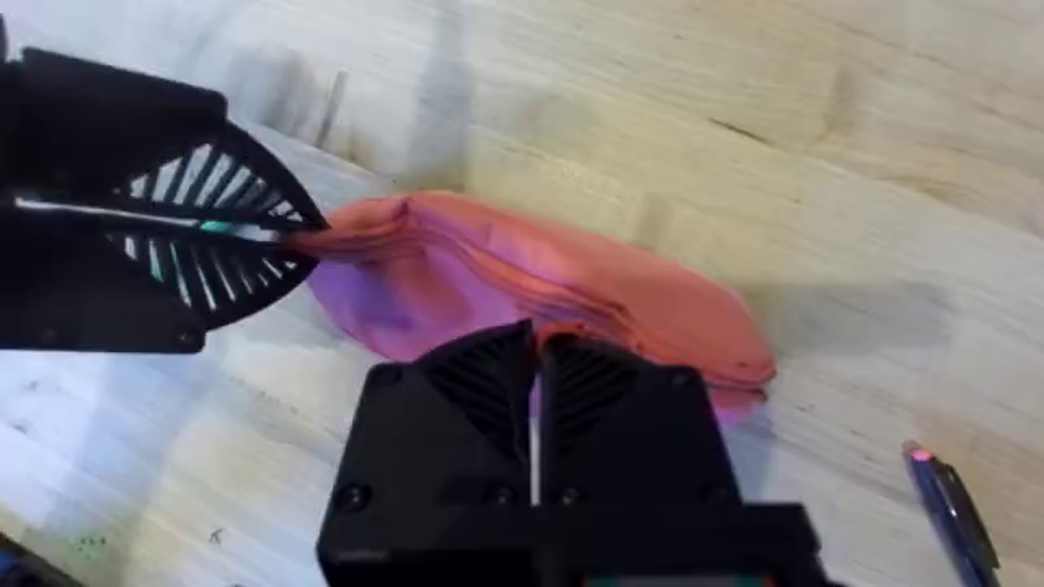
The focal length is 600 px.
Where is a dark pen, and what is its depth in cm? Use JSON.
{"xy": [953, 501], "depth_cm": 26.2}
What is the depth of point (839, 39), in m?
0.291
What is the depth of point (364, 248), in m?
0.245
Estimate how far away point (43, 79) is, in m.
0.170
